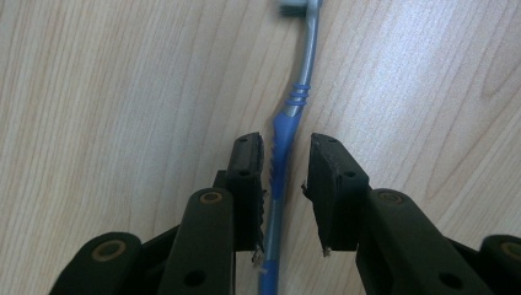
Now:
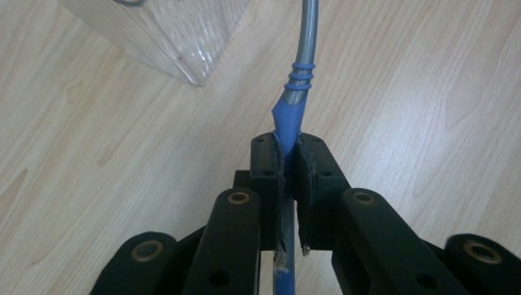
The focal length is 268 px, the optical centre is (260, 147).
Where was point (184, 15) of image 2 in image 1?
out of view
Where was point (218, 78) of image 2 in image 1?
out of view
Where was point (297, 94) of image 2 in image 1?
moved
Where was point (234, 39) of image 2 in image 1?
out of view
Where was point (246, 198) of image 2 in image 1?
on the gripper
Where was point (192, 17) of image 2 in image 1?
out of view
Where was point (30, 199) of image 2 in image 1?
out of view
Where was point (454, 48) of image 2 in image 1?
out of view
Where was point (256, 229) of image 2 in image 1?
on the gripper
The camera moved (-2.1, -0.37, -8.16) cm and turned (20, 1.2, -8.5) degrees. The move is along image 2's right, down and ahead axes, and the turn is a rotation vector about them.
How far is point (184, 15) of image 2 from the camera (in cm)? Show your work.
Match in image 1: out of view, so can't triangulate
Depth ≈ 14.9 cm
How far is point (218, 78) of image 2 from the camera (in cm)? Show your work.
Match in image 1: out of view, so can't triangulate
Depth ≈ 22.0 cm
